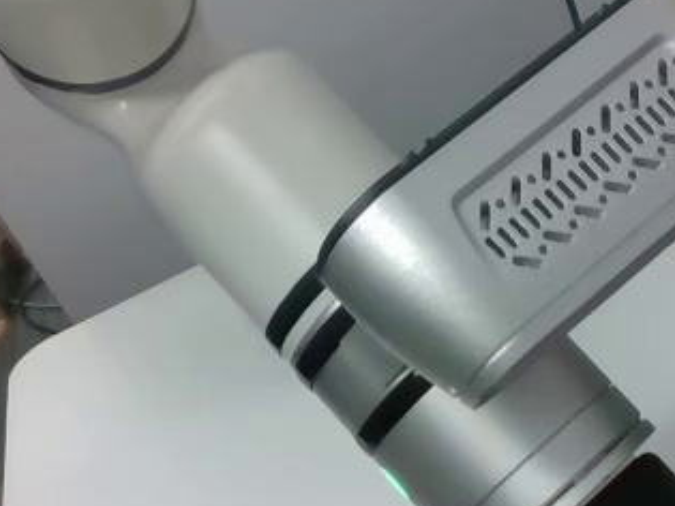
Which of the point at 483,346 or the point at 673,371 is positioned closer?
the point at 483,346

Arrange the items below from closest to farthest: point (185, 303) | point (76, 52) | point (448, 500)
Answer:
1. point (448, 500)
2. point (76, 52)
3. point (185, 303)

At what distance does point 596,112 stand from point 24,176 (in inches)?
24.49

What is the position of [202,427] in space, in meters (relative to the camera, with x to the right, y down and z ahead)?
(-0.066, 0.086, 0.635)

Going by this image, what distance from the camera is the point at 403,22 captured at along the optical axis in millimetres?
827

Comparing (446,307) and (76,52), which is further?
(76,52)

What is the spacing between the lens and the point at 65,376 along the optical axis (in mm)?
740

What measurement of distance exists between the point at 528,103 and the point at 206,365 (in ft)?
1.462

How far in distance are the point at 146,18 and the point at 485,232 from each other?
0.465 ft

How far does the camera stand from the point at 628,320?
0.559 meters

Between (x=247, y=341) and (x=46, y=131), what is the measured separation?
0.221 metres

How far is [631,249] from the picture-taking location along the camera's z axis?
0.252m

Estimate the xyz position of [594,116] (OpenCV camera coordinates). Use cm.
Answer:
(5.1, -2.7, 25.8)

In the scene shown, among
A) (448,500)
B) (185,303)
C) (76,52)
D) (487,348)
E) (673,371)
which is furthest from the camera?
(185,303)

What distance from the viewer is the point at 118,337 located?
0.751 m

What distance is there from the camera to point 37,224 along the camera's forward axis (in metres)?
0.845

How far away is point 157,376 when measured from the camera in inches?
27.38

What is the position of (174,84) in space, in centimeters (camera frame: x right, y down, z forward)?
(-4.4, -4.6, 36.5)

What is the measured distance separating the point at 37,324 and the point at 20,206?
1.756 m

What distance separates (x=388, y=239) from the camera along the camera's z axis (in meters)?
0.252

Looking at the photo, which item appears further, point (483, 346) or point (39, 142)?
point (39, 142)

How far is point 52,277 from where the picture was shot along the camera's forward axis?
0.862 m

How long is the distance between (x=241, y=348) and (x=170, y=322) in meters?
0.074
